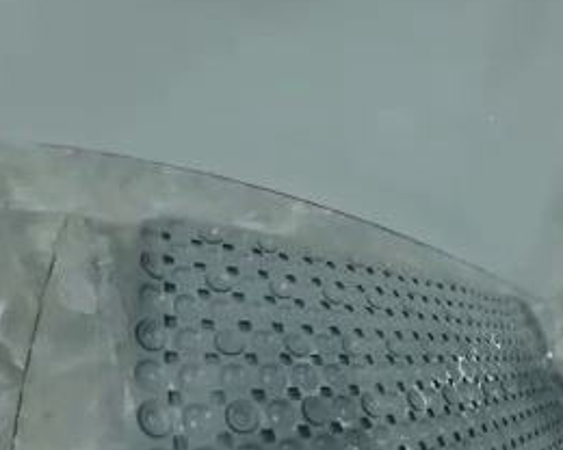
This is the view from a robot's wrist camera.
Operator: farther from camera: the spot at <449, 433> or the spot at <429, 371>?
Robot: spot at <429, 371>
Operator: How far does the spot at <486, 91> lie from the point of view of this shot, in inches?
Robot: 15.8
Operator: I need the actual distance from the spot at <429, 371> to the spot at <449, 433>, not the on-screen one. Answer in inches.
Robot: 2.6
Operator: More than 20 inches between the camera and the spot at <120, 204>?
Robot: No
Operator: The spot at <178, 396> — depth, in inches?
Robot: 6.7
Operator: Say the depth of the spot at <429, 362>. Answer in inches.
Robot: 12.2
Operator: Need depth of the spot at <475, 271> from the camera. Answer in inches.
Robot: 23.4
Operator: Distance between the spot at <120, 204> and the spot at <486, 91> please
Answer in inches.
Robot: 17.4
